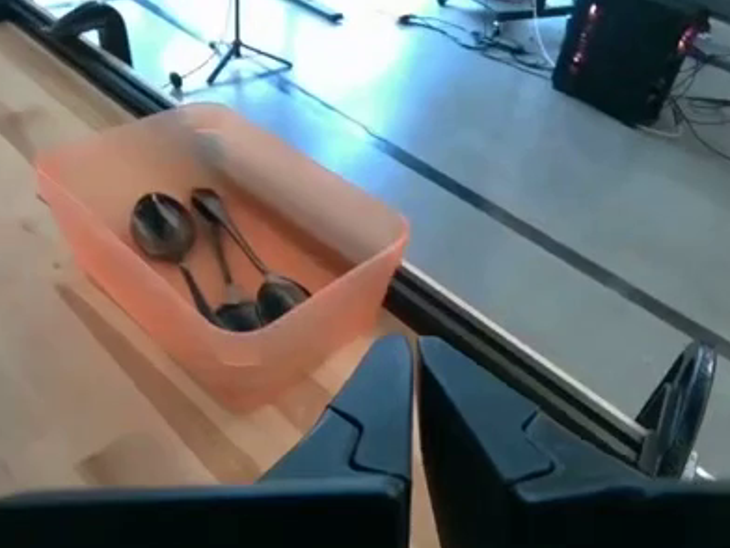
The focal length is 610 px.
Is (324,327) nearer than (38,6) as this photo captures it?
Yes

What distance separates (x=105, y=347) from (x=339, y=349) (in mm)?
128

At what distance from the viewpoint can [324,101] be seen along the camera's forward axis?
243.9 centimetres

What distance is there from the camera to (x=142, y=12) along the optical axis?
9.457 ft

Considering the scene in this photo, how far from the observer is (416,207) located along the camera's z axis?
1.968 metres

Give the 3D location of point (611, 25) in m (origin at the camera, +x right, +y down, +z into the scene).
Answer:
(1.067, -1.077, 2.553)

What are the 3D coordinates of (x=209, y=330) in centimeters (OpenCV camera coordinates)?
(-6.8, 2.5, 26.4)

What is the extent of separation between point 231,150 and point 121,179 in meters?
0.075

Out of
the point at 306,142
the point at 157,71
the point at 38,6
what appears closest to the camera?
the point at 38,6

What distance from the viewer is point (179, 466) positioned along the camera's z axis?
0.281 meters

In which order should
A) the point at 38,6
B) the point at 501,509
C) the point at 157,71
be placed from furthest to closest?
the point at 157,71, the point at 38,6, the point at 501,509

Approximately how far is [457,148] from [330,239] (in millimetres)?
1997

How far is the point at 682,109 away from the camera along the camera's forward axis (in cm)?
282.8

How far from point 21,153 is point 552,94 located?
2674mm

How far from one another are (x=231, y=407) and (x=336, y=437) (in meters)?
0.255

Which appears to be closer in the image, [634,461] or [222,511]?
[222,511]

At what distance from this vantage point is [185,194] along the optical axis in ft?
1.387

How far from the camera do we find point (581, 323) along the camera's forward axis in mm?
1664

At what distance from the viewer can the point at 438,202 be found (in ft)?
6.597

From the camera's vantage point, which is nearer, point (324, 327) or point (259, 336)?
point (259, 336)

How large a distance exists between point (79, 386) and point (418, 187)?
1.822 meters

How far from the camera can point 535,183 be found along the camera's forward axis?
7.140ft

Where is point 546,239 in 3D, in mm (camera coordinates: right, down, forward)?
(582, -112, 1925)
